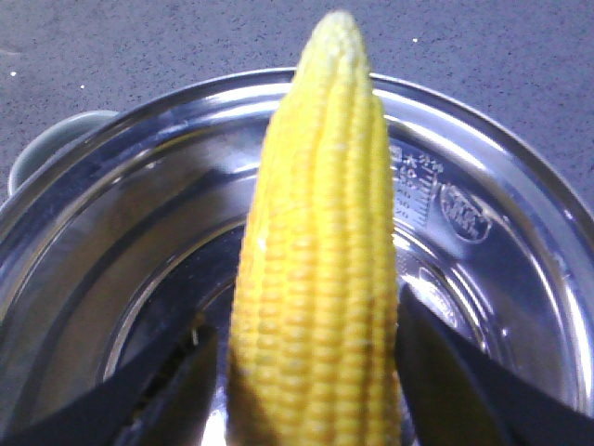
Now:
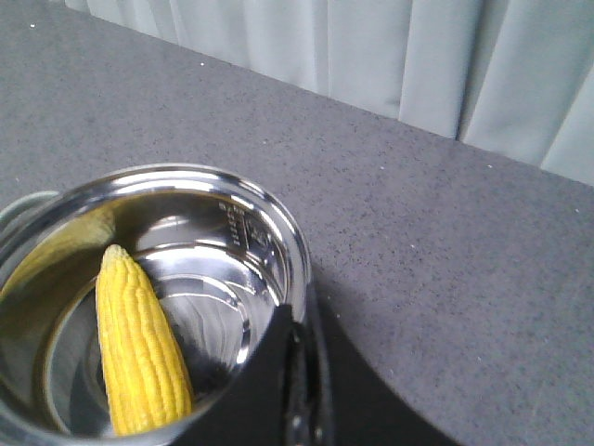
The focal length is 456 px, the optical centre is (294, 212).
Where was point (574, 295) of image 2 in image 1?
out of view
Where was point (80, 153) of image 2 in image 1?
[160, 53]
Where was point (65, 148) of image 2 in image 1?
[142, 45]
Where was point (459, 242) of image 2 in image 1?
out of view
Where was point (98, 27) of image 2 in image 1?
out of view
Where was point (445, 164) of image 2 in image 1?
out of view
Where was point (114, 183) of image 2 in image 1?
[210, 102]
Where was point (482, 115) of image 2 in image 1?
out of view
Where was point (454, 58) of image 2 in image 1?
out of view
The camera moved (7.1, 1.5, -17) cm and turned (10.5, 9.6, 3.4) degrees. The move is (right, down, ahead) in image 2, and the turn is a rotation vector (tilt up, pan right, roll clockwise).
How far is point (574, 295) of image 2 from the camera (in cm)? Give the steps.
Same point in image 1: out of view, so can't triangulate
Estimated depth ≈ 44.5 cm
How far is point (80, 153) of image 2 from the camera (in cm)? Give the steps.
Same point in image 1: (160, 53)
Lens distortion: small
With the camera's turn undone = (160, 53) rotated by (-10.5, -9.6, -3.4) degrees = (73, 145)
Disparity in y = 145 − 153 = -8 px, too small to triangulate
Estimated depth ≈ 62.0 cm
